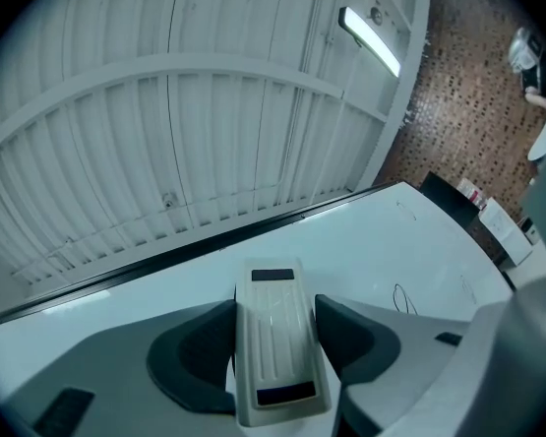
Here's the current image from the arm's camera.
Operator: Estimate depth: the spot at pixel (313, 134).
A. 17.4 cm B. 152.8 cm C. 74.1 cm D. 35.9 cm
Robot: B
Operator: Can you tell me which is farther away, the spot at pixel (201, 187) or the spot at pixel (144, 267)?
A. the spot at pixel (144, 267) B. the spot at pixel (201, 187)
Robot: B
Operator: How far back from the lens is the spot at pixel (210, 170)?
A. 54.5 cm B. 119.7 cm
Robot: B
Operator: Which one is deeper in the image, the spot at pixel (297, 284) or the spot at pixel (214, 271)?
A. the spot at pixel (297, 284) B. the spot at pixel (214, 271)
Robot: B
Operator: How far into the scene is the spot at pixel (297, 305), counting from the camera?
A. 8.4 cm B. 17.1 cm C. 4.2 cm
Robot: A
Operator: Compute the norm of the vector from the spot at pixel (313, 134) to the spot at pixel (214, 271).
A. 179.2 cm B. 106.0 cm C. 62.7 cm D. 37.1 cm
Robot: A
